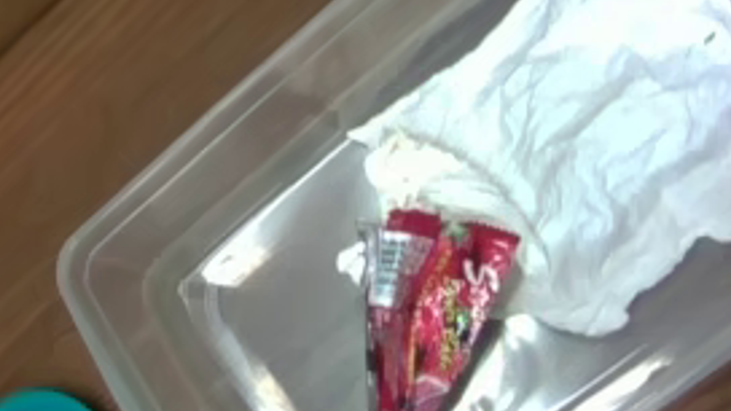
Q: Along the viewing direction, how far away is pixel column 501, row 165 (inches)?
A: 16 in
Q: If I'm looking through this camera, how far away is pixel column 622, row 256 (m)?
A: 0.39 m
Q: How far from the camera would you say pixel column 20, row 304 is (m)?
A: 0.48 m
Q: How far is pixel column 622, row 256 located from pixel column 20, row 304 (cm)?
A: 32 cm
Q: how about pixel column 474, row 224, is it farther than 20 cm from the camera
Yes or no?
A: yes
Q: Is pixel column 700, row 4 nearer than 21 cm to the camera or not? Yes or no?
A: no
